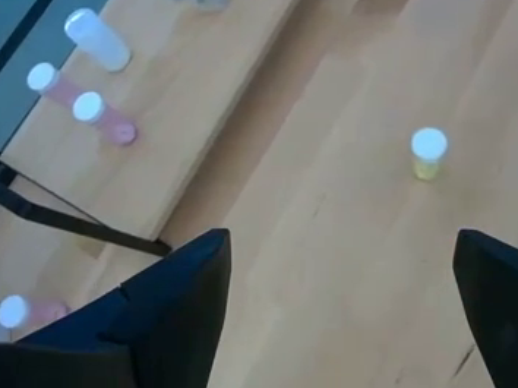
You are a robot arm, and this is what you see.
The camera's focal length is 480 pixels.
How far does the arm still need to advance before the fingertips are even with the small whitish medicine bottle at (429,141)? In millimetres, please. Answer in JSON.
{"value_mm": 258}
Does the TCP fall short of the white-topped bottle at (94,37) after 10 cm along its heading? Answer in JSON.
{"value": true}
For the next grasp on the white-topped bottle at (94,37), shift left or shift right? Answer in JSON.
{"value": "left"}
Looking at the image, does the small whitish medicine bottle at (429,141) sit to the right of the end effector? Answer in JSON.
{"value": true}
